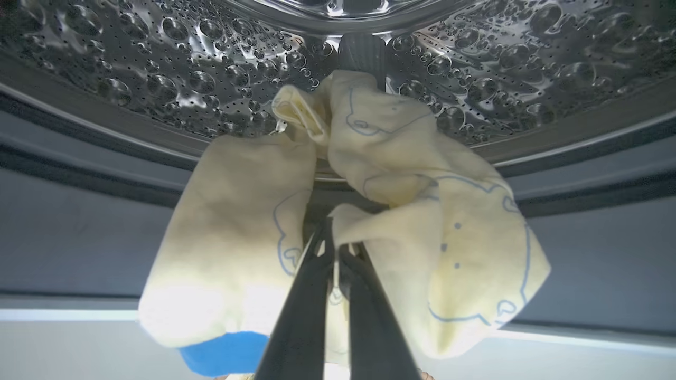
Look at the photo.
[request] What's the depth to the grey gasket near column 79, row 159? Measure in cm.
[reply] ~10.8 cm
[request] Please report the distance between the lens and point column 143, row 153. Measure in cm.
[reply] ~13.3 cm
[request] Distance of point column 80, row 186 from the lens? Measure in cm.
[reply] ~10.9 cm
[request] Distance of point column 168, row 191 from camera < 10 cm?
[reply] No
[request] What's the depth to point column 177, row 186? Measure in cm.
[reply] ~14.2 cm
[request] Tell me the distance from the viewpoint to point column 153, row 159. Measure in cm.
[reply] ~13.7 cm
